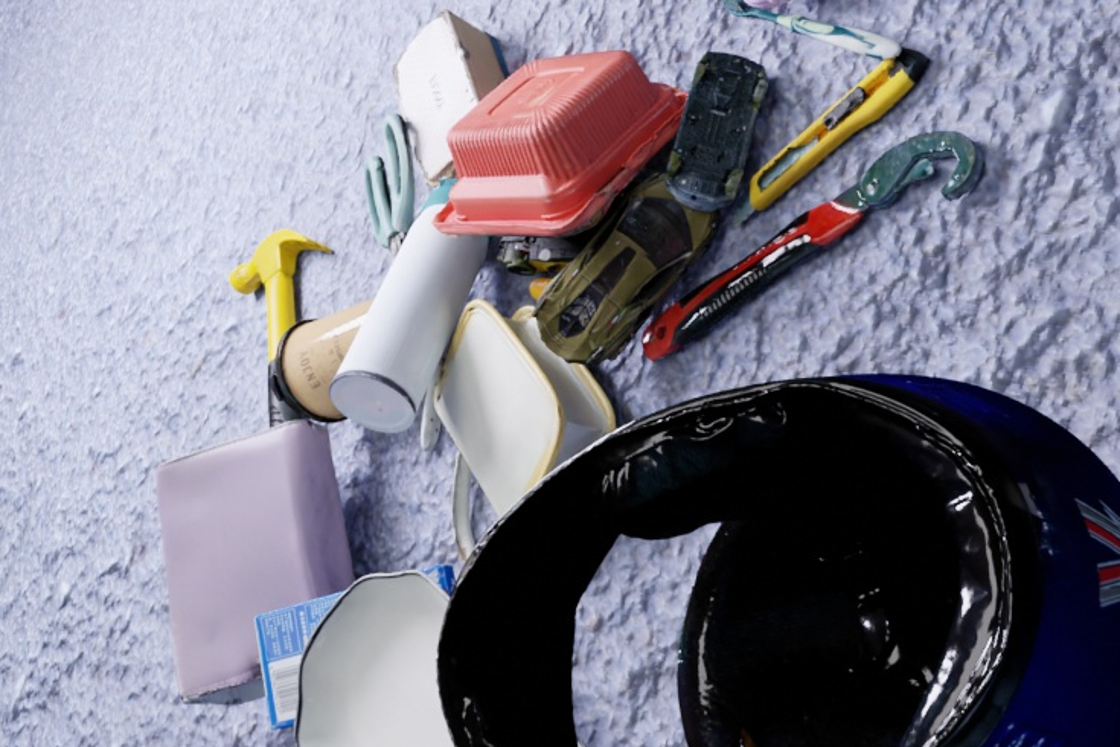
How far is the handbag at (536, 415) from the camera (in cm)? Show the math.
Edges: (455, 541), (612, 403)
Physical size across the line of sight ~ 15.5 cm
Size in the image = sqrt((612 - 455)**2 + (541 - 403)**2) = 209 px
Focal length ~ 1400 px
Distance = focal length * physical size / size in the image = 1400 * 15.5 / 209 = 103.8 cm
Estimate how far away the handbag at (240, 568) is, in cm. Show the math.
Edges: (254, 434), (254, 698)
Physical size across the line of sight ~ 21.3 cm
Size in the image = 698 - 434 = 264 px
Distance = focal length * physical size / size in the image = 1400 * 21.3 / 264 = 113.0 cm
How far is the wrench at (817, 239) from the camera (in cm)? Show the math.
Edges: (645, 331), (982, 146)
Physical size across the line of sight ~ 25.4 cm
Size in the image = sqrt((982 - 645)**2 + (331 - 146)**2) = 384 px
Distance = focal length * physical size / size in the image = 1400 * 25.4 / 384 = 92.6 cm
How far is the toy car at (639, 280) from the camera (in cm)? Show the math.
Edges: (680, 203), (555, 353)
Physical size across the line of sight ~ 13.7 cm
Size in the image = sqrt((680 - 555)**2 + (353 - 203)**2) = 195 px
Distance = focal length * physical size / size in the image = 1400 * 13.7 / 195 = 98.4 cm
